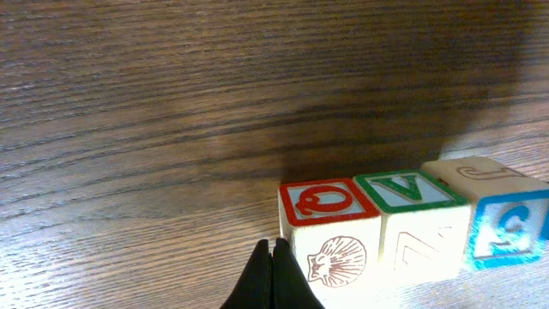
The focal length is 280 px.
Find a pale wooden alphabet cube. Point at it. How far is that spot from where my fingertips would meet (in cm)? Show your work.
Where the fingertips would meet: at (271, 253), depth ≈ 9.5 cm
Pale wooden alphabet cube: at (508, 196), depth ≈ 9.2 cm
Ahead = object depth - fingertip depth = 9.2 - 9.5 = -0.3 cm
Right of the fingertips ≈ 7.9 cm
Down from the fingertips ≈ -2.0 cm
Distance = √(ahead² + right² + down²) = √((-0.3)² + 7.9² + (-2.0)²) = 8.2 cm
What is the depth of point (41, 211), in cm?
9.2
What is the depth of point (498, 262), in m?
0.099
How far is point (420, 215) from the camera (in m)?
0.090
